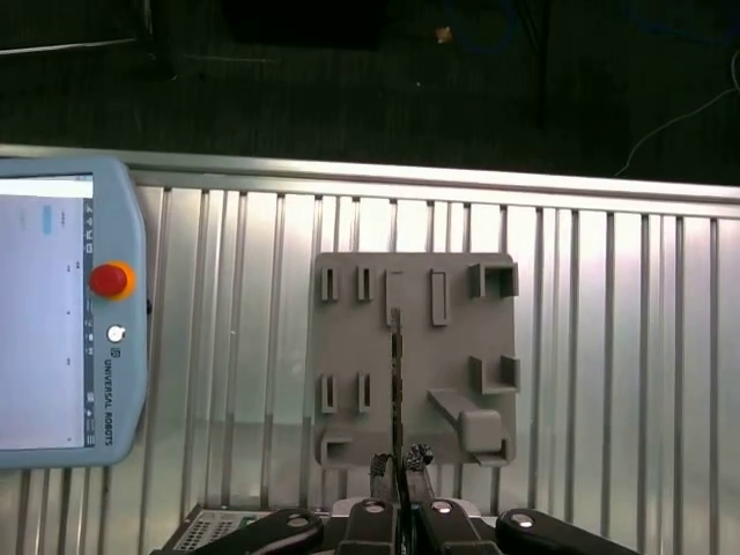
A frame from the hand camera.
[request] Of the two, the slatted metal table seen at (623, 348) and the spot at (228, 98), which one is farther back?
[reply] the spot at (228, 98)
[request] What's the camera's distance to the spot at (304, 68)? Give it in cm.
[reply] 131.7 centimetres
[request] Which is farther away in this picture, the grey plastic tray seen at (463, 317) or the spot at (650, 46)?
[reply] the spot at (650, 46)
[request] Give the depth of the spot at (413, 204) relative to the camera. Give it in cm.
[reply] 48.8 centimetres
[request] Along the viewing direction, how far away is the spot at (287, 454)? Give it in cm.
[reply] 46.8 centimetres
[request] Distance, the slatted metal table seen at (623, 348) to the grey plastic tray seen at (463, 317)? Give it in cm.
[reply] 18.2 centimetres
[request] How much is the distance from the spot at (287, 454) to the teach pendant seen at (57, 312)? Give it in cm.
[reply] 26.2 centimetres
